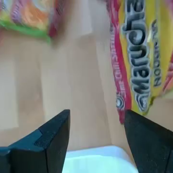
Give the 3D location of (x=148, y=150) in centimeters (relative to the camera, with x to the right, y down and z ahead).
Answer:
(2.9, 3.0, 7.4)

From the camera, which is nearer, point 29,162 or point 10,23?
point 29,162

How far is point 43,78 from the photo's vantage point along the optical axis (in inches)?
9.57

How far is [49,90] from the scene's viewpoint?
0.779 feet

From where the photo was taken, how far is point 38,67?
248mm

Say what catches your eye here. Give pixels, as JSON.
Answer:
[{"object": "lifted packet", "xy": [143, 57]}]

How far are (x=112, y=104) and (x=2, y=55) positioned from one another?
0.205m

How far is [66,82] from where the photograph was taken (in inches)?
9.18

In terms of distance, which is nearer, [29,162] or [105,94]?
[29,162]

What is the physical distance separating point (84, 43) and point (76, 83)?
6.3 cm

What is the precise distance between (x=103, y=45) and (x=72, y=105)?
99 millimetres

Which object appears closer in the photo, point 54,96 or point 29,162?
point 29,162

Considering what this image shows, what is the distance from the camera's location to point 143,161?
0.260 feet

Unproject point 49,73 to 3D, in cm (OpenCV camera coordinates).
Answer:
(-5.7, -2.0, 24.1)

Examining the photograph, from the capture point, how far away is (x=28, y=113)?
239 millimetres

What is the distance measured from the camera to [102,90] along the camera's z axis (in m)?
0.220

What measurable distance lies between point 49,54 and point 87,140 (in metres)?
0.143

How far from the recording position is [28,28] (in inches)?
9.34
